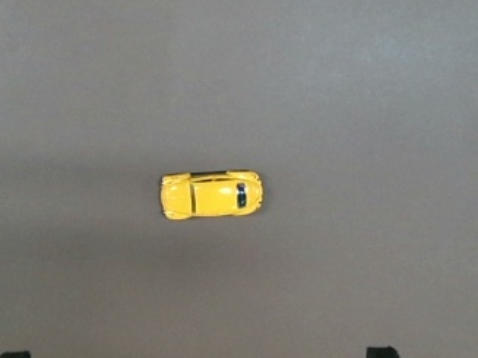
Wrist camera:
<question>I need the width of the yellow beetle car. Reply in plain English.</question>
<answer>The yellow beetle car is approximately 4.3 centimetres in width.</answer>
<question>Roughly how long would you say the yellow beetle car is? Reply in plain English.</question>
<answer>Tip to tip, the yellow beetle car measures about 10.3 centimetres.</answer>
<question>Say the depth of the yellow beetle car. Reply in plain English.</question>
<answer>The yellow beetle car is at a depth of 56.9 centimetres.</answer>
